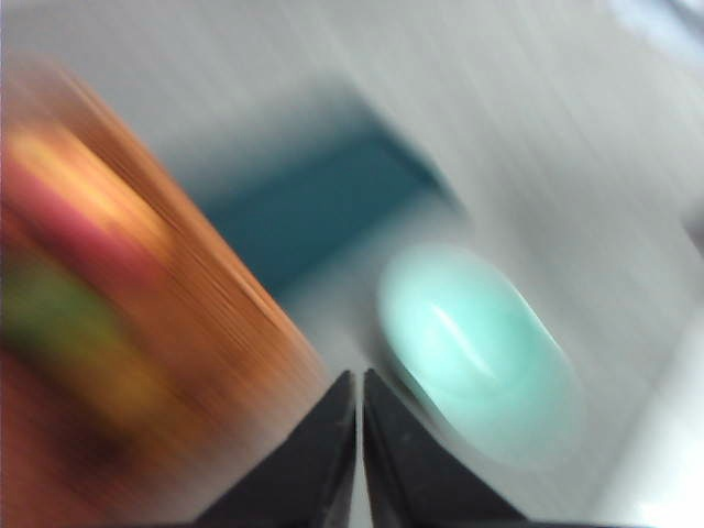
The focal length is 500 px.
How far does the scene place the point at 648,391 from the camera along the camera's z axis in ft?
1.424

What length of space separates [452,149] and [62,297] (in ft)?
1.379

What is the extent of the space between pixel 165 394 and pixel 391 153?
1.109 ft

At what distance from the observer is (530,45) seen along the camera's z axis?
73.6cm

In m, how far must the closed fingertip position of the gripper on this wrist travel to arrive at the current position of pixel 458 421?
0.287

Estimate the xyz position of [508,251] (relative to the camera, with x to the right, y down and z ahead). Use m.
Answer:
(0.149, -0.013, 0.500)

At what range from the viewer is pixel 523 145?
60.5 centimetres

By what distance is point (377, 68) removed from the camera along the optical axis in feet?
2.064

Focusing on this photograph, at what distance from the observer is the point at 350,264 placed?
1.475 feet

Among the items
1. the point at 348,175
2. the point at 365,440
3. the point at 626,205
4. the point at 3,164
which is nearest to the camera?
the point at 365,440

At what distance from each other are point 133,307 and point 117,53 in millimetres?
324

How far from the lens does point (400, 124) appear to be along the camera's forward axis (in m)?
0.580

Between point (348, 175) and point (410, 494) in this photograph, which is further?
point (348, 175)

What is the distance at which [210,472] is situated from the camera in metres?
0.309

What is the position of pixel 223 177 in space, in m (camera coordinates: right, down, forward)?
(-0.130, -0.083, 0.478)

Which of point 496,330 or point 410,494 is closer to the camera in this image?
point 410,494

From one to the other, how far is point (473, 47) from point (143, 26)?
426 mm

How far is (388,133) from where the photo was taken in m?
0.566

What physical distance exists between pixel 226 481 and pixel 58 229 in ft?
0.666

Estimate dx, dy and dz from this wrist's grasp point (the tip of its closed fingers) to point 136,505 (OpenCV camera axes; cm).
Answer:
(-13.6, 11.6, 18.0)

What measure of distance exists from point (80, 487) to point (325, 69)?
0.495 m

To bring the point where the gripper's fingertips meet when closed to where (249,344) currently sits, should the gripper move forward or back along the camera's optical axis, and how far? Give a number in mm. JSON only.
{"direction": "forward", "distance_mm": 228}

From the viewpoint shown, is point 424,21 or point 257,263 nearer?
point 257,263

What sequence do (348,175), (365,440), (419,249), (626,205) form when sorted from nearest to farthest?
1. (365,440)
2. (419,249)
3. (348,175)
4. (626,205)

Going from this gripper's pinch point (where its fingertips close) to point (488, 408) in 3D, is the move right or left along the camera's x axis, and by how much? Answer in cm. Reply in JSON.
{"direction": "right", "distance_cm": 10.1}

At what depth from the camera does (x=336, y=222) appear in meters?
0.472

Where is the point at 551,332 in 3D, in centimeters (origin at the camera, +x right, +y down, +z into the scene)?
(17.2, 6.1, 45.1)
